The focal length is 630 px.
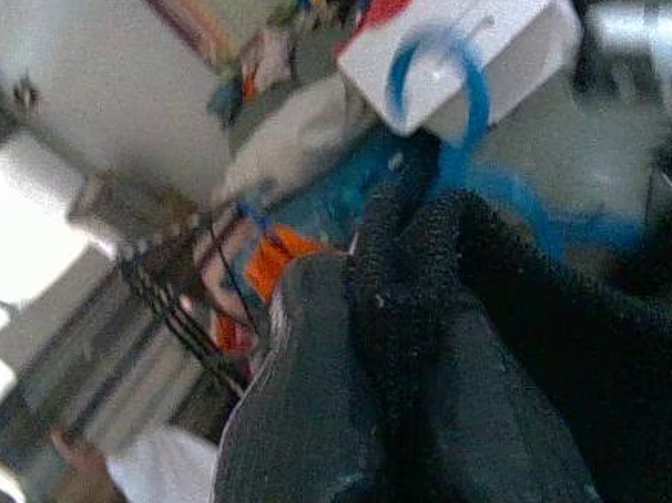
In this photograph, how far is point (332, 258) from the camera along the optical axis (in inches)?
3.43

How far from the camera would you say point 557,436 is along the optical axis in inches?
2.42

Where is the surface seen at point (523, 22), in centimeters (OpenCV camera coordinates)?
(28.7, -34.9, 93.7)

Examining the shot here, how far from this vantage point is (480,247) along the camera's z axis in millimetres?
94

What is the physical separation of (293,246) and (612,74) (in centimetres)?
69.7

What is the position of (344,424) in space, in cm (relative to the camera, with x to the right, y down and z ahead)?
(0.1, 1.7, 6.0)

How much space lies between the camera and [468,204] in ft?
0.30

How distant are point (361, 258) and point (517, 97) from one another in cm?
102.9

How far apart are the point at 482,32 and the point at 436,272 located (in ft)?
3.21

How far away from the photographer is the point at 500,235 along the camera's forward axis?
9.3cm

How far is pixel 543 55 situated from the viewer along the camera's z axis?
0.99 metres

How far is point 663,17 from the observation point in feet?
0.68

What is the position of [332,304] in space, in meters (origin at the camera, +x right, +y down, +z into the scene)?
(0.000, 0.007, 0.077)

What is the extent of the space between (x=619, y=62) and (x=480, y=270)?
15.5 centimetres

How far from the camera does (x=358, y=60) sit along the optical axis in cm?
105.7

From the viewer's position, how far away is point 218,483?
6.2 cm

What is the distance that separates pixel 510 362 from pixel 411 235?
2.3cm
